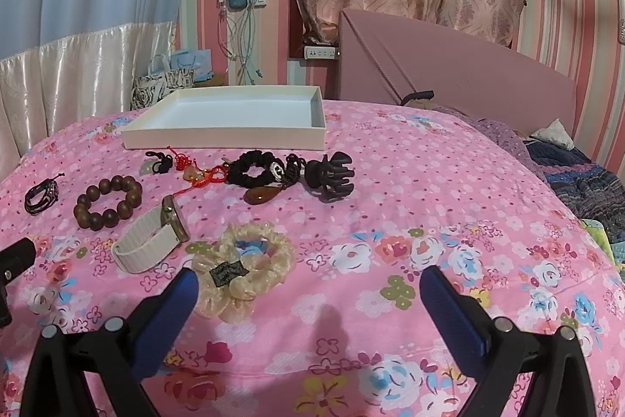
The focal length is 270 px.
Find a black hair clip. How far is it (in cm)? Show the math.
Location: (329, 175)
Edges: (324, 155), (336, 199)
Size in the image = sqrt((336 - 324)^2 + (199 - 155)^2) = 46 px
Real size: about 5.0 cm
Depth = focal length * real size / size in the image = 270 * 5.0 / 46 = 29.3 cm
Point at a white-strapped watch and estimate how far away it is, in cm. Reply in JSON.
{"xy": [152, 244], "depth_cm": 18.0}
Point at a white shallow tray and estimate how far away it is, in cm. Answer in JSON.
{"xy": [228, 115], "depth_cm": 48.5}
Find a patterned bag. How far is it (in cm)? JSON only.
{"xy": [150, 88], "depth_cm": 78.5}
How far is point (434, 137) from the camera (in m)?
0.420
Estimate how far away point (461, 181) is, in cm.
31.6
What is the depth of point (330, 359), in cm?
13.8
